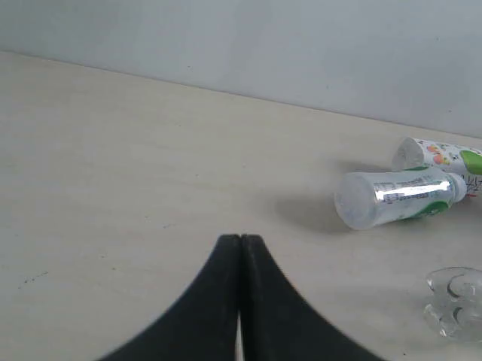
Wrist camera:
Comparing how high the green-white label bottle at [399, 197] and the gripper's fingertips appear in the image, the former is higher.
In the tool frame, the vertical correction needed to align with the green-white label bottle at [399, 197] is 103 mm down.
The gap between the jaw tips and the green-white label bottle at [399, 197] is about 331 mm.
